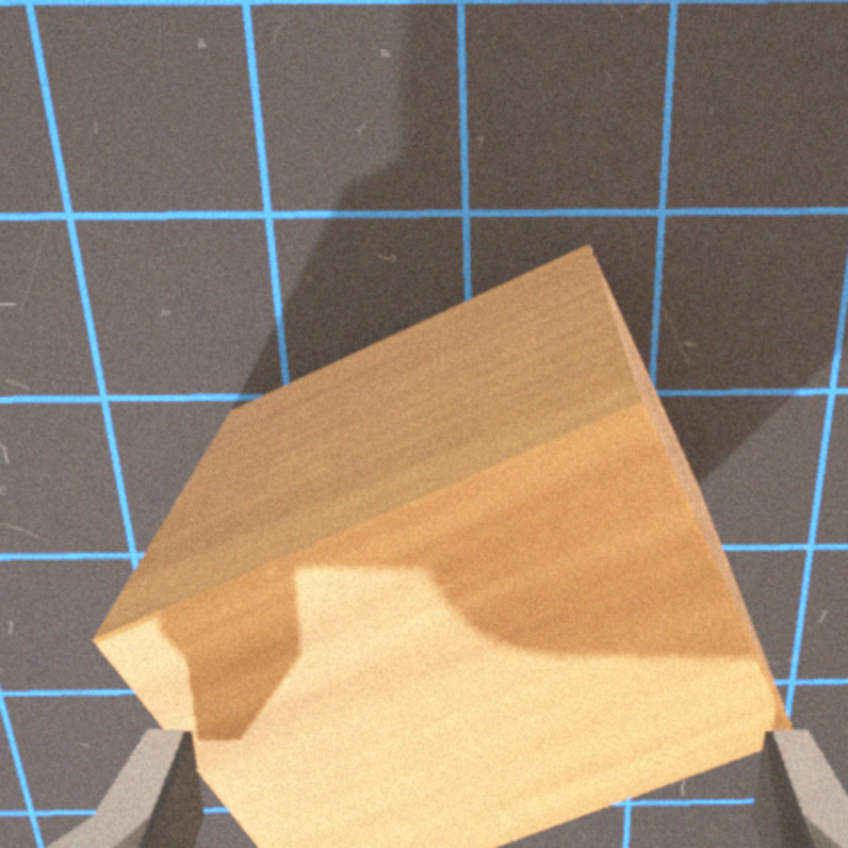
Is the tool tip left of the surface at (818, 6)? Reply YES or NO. YES
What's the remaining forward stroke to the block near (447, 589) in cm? about 0.9 cm
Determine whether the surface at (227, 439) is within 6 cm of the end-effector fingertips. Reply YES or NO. NO
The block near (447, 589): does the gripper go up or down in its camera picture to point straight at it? up
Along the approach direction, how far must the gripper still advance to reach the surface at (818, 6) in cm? about 9.2 cm
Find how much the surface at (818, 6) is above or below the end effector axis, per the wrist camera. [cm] up 9.7 cm
